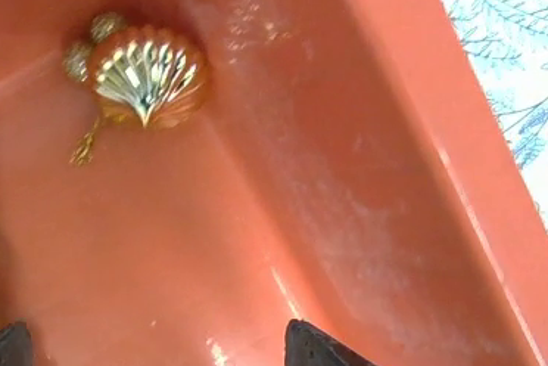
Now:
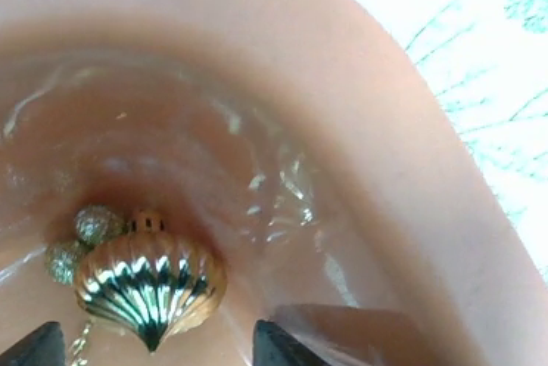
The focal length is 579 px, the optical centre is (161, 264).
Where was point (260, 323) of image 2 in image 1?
on the gripper
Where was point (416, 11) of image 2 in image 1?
out of view
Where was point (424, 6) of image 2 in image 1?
out of view
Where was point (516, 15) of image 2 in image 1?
out of view
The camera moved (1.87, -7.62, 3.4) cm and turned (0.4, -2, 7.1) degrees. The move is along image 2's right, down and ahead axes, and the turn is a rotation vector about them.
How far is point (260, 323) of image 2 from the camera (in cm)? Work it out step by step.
Same point in image 1: it moves with the camera, so can't triangulate
Depth ~ 14.3 cm
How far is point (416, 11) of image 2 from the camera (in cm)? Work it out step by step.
Same point in image 1: out of view, so can't triangulate
Depth ~ 16.8 cm
